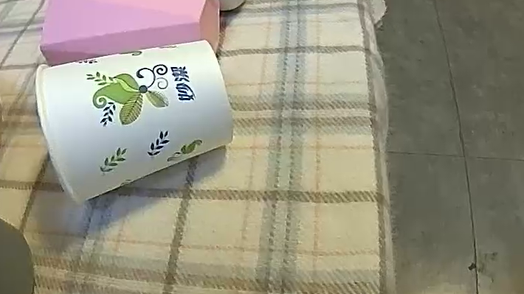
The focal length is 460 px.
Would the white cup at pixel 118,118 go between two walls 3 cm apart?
No.
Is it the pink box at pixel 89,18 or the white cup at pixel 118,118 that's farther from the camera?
The pink box.
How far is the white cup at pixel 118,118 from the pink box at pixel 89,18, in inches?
About 3.6 in.
